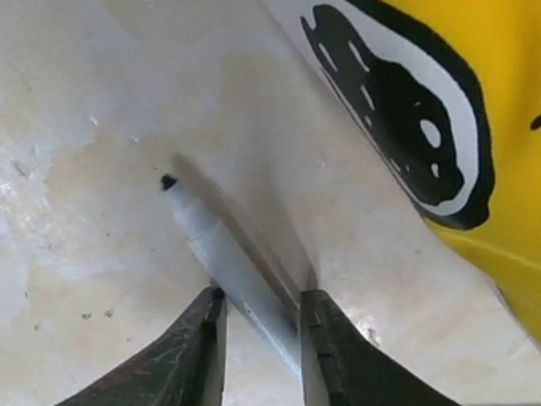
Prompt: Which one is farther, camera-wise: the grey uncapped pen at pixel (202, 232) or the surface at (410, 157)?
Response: The grey uncapped pen at pixel (202, 232)

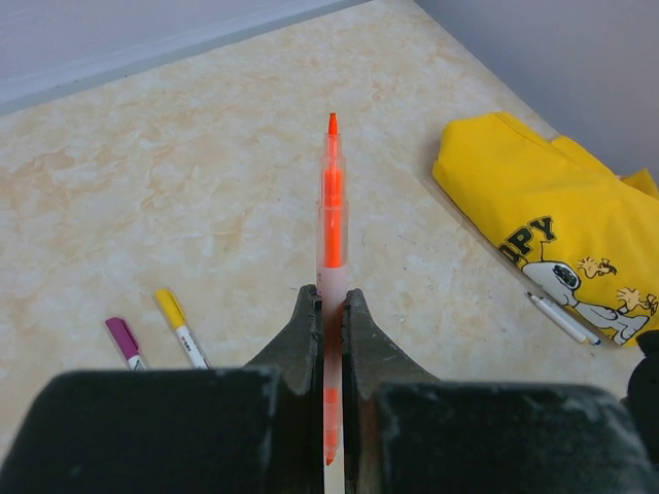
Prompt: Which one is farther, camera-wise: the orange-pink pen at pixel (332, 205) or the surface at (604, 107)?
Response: The surface at (604, 107)

